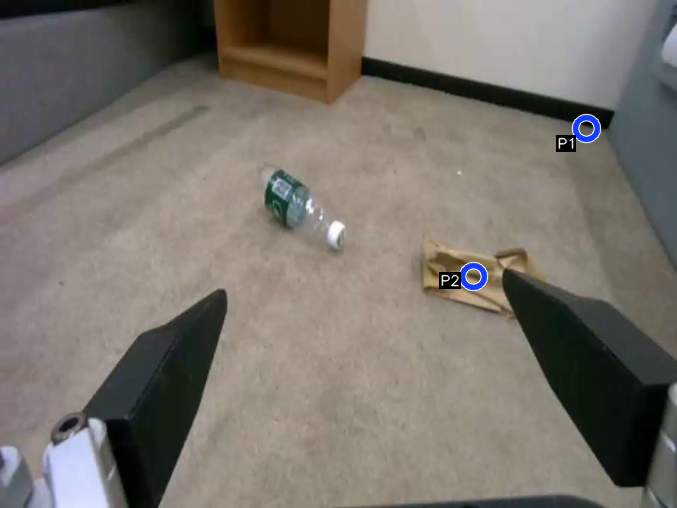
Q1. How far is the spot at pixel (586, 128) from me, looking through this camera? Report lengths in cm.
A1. 109.7 cm.

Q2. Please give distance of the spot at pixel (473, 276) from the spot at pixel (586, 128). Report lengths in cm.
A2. 89.4 cm.

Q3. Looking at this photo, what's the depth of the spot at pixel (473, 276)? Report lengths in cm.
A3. 50.6 cm.

